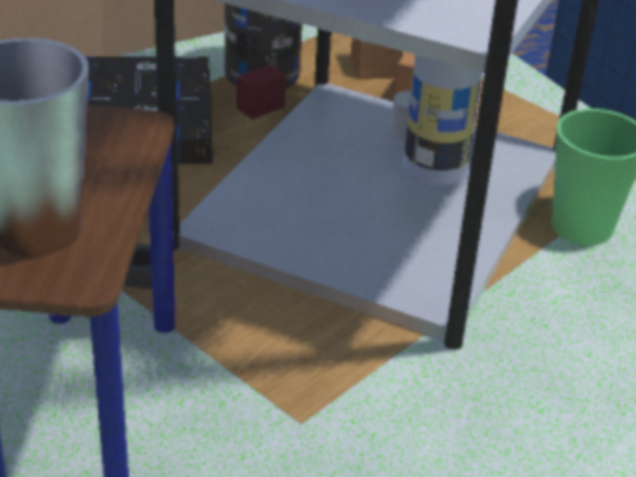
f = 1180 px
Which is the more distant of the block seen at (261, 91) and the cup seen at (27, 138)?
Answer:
The block sits farther back.
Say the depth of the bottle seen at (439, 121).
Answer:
Somewhere near 95.5 cm.
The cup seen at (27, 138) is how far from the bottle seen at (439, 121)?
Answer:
Somewhere around 44.1 cm.
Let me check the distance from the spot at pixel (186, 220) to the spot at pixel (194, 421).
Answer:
My estimate is 20.4 cm.
